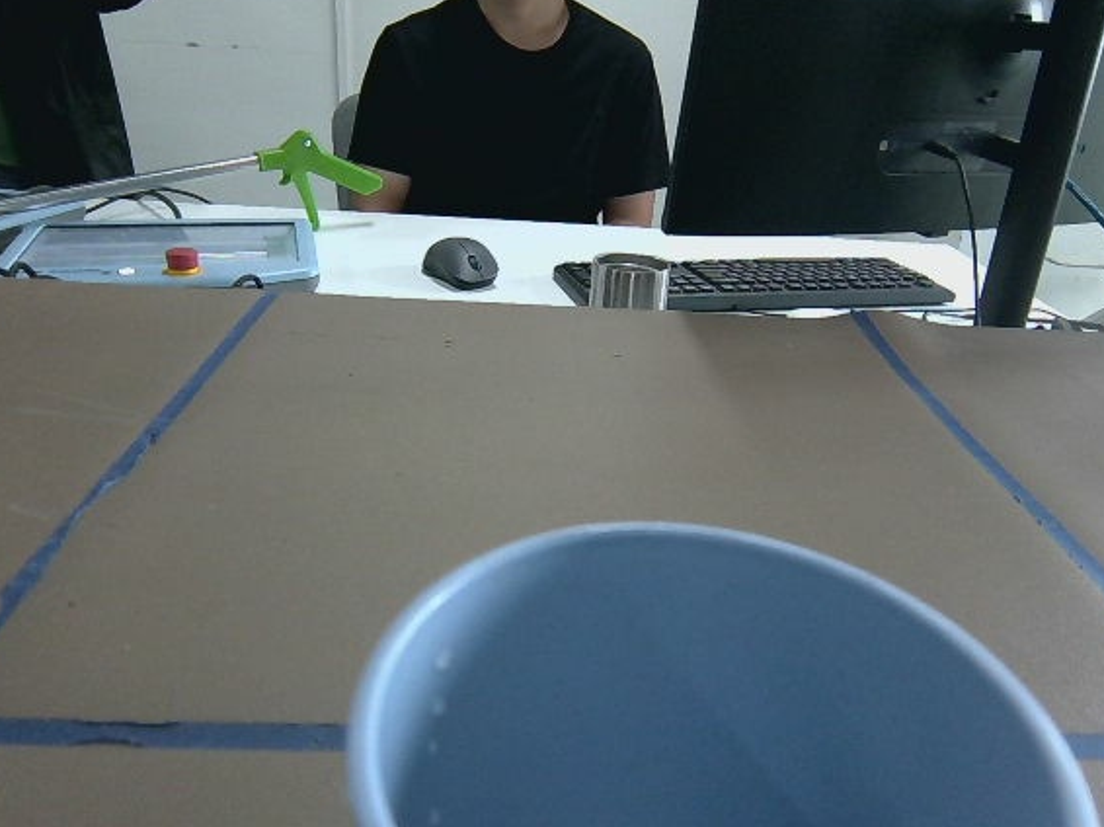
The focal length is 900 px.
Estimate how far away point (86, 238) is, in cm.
95.4
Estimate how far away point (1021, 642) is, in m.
0.316
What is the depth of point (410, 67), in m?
1.379
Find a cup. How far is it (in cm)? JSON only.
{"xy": [876, 736], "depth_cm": 13.4}
